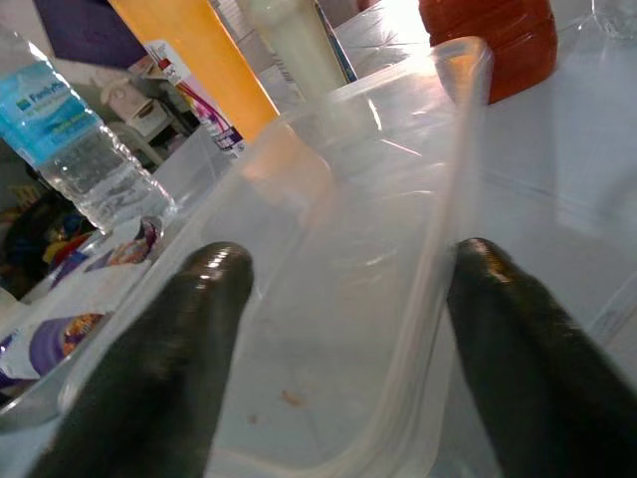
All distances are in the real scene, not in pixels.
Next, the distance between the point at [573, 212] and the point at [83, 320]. Roughly 22.1 centimeters.
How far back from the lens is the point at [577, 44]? I'd estimate 20.5 centimeters.
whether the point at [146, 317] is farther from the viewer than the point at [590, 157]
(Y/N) N
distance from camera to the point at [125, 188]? It's 31.5 centimeters away.
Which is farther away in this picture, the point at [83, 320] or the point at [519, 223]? The point at [83, 320] is deeper.
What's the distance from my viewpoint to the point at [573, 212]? 13.1 centimeters from the camera.
